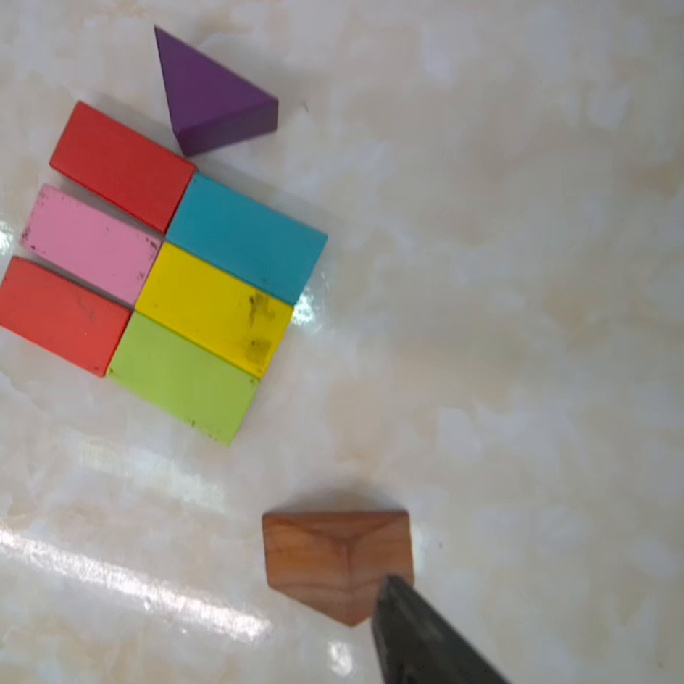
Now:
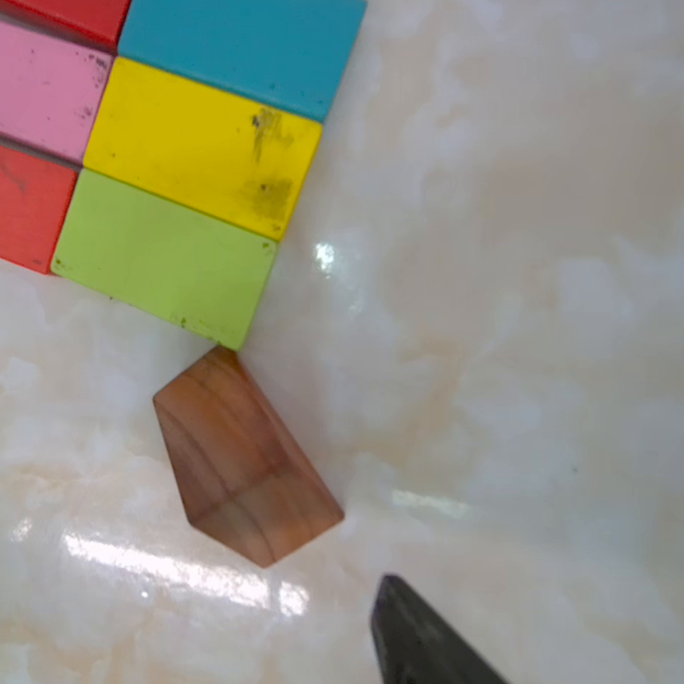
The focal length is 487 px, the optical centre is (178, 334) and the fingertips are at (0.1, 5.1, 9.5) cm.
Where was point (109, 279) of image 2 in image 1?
[145, 387]
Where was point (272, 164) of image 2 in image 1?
[259, 329]
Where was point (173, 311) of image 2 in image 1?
[186, 414]
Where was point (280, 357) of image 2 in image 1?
[257, 450]
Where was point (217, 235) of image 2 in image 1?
[219, 369]
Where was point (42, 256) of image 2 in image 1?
[100, 366]
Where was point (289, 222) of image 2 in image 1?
[267, 367]
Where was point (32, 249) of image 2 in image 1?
[94, 360]
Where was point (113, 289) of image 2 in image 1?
[147, 394]
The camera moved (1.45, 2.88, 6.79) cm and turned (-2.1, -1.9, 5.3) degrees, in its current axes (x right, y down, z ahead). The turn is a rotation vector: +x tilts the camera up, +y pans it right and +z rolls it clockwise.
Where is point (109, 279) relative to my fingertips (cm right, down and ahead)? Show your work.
In image 1: (145, 387)
Lens distortion: small, but non-square pixels can throw off triangulation
Depth ~ 13.9 cm
Right of the camera = (x - centre x) * depth / focal length = (109 - 178) * 13.9 / 487 = -2.0 cm
Down from the camera = (y - centre y) * depth / focal length = (279 - 334) * 13.9 / 487 = -1.6 cm
Offset = (right, down, depth) - fingertips = (-2.0, -1.6, 13.9) - (0.1, 5.1, 9.5) = (-2.1, -6.7, 4.4) cm
Between the fingers? no
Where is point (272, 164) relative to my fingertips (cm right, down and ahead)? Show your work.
In image 1: (259, 329)
Lens distortion: small, but non-square pixels can throw off triangulation
Depth ~ 12.8 cm
Right of the camera ~ 2.5 cm
Down from the camera ~ -4.2 cm
Offset = (right, down, depth) - fingertips = (2.5, -4.2, 12.8) - (0.1, 5.1, 9.5) = (2.4, -9.3, 3.3) cm
Between the fingers? no
